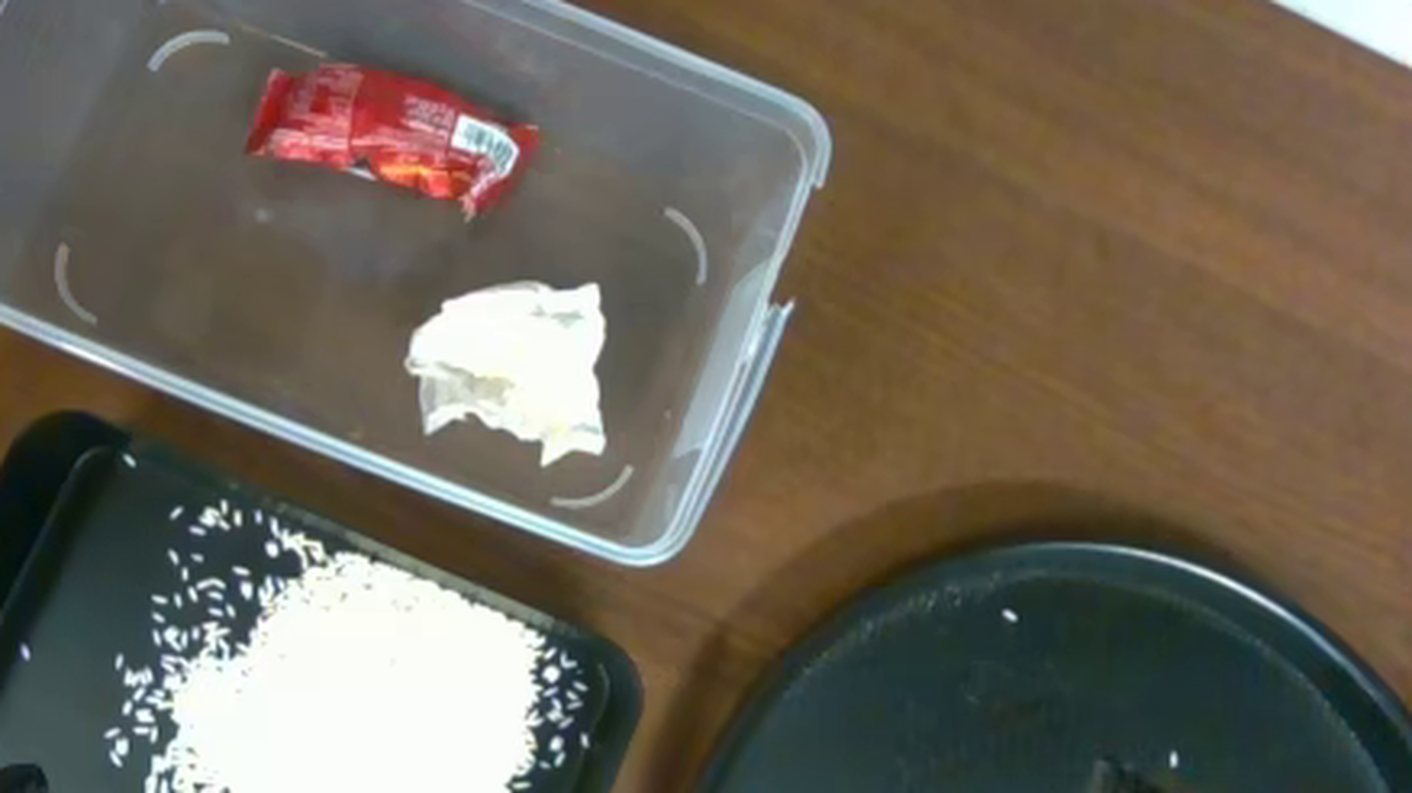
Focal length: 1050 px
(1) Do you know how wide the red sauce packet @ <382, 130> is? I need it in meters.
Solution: 0.043 m
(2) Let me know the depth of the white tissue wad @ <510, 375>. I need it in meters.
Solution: 0.437 m
